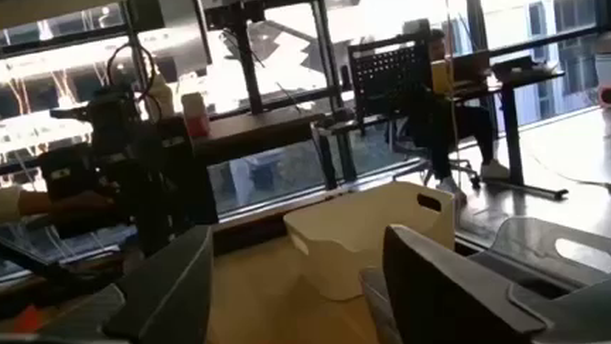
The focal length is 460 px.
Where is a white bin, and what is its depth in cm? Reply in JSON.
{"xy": [334, 228], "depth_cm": 66.5}
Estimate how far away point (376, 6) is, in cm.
373.5
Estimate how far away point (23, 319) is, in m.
0.662
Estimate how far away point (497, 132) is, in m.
3.404
